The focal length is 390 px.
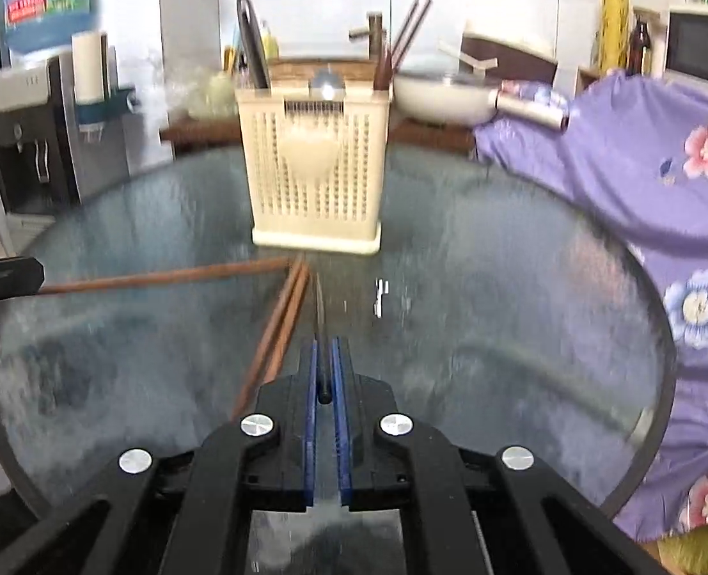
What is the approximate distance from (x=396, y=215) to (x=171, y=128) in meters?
0.755

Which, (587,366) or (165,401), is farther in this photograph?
(587,366)

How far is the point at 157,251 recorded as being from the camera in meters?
0.388

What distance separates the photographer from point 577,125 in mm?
741

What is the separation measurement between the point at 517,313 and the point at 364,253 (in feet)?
0.537

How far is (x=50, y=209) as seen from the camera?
0.810 meters

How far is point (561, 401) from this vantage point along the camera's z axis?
0.806ft

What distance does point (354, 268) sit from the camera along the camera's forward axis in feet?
1.237

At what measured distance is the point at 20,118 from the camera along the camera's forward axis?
0.630 metres

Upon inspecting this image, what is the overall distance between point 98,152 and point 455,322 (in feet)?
3.299

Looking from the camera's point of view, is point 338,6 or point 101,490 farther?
point 338,6

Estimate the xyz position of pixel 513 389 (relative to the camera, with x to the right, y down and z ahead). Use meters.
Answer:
(0.114, 0.074, 0.258)

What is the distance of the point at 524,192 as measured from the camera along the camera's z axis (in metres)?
0.562

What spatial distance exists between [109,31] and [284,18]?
593 millimetres

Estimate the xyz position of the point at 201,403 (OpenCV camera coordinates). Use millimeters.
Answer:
(-98, 79, 238)

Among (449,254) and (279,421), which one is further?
(449,254)

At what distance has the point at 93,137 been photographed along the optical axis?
0.750 metres

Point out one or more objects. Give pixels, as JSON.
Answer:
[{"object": "thin dark metal utensil", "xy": [320, 319]}]
